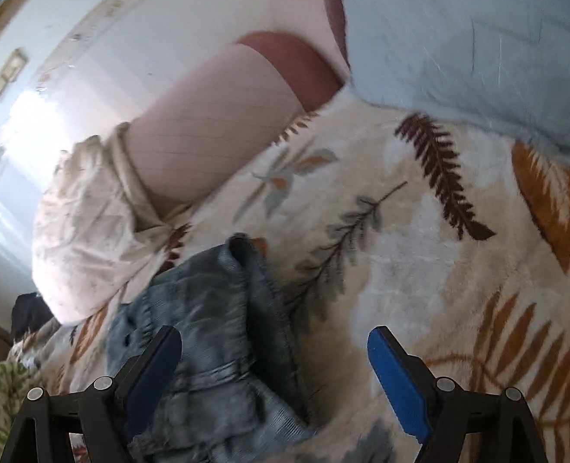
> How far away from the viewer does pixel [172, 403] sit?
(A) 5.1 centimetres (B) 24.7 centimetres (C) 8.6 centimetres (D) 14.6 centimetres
(D) 14.6 centimetres
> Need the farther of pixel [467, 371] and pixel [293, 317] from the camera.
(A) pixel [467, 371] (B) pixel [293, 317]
(B) pixel [293, 317]
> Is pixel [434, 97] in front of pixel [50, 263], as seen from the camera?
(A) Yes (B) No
(A) Yes
